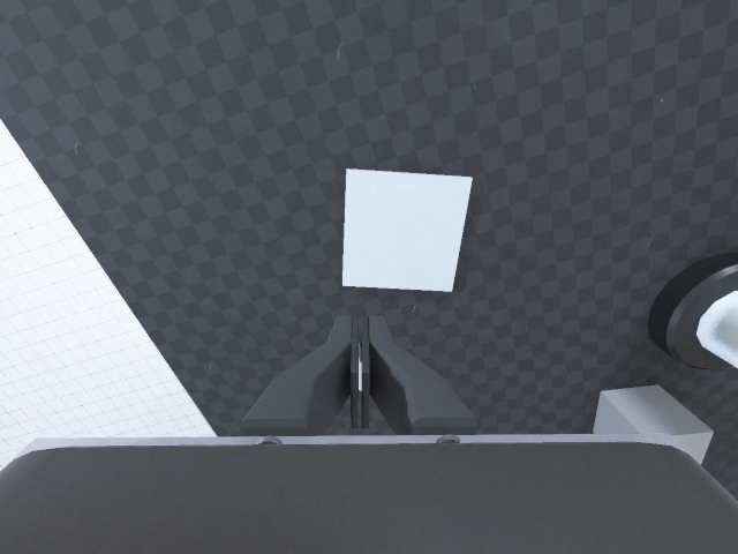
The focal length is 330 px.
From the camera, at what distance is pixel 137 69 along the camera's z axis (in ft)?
0.61

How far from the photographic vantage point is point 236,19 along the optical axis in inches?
7.03

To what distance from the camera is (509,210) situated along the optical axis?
22.2cm

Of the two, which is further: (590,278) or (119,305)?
(119,305)

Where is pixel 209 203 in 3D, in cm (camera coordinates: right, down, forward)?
(-10.6, -4.8, 21.7)

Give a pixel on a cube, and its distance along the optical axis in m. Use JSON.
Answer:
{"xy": [652, 418], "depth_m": 0.254}

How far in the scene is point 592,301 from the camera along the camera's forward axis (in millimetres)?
250

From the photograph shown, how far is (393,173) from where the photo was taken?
0.677ft

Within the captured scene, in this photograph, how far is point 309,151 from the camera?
20.5 centimetres

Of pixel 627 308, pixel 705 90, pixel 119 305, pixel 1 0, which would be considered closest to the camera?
pixel 1 0

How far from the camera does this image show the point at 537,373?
27.6 centimetres

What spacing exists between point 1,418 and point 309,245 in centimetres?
166.0

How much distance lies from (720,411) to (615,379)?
0.11 meters

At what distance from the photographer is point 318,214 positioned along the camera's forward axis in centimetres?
22.1

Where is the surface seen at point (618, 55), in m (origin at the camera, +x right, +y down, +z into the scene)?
(0.143, -0.126, 0.188)

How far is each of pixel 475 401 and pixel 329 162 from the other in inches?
9.06

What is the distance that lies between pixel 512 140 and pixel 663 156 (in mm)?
99

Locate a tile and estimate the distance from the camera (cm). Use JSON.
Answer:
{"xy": [403, 229], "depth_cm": 22.0}

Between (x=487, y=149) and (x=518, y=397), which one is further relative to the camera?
(x=518, y=397)
